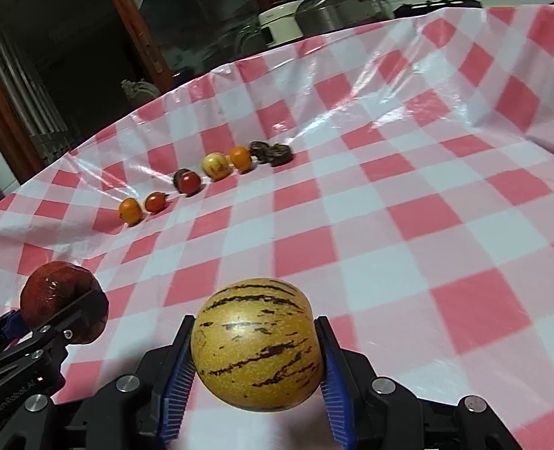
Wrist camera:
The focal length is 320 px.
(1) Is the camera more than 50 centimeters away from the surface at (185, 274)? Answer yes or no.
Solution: no
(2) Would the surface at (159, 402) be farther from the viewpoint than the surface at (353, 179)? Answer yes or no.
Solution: no
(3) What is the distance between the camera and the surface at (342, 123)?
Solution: Seen from the camera, the surface at (342, 123) lies at a depth of 47.6 centimeters.
